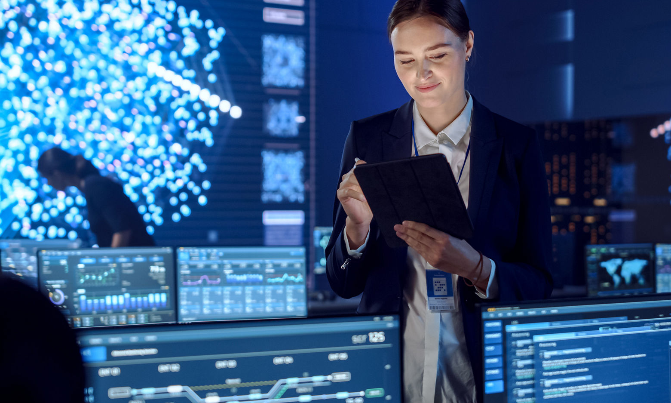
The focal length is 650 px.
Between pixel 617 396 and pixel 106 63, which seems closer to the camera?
pixel 617 396

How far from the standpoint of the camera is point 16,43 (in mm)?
4258

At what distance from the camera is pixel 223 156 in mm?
4754

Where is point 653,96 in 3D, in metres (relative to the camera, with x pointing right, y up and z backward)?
(2.08, 0.68, -4.20)

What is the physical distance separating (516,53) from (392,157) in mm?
4121

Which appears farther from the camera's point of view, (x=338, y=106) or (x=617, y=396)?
(x=338, y=106)

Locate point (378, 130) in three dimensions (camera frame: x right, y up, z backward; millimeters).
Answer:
(92, 155, -1403)

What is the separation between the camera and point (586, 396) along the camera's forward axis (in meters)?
1.20

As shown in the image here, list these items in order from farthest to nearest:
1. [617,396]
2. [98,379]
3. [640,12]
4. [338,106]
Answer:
[338,106] → [640,12] → [617,396] → [98,379]

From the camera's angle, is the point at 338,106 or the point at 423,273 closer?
the point at 423,273

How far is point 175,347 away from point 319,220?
4.02 m

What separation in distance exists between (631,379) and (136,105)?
393cm

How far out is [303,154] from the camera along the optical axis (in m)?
4.97

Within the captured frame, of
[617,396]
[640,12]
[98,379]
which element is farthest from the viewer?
[640,12]

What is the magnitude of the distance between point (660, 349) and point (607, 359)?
0.43 ft

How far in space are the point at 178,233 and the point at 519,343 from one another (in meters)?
3.77

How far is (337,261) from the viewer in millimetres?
1324

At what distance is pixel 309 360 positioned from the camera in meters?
1.05

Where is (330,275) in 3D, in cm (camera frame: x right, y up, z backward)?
(-1, -15, -137)

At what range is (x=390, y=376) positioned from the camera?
43.0 inches

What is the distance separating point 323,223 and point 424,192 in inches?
155

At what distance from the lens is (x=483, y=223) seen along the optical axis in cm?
129

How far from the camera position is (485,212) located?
50.8 inches
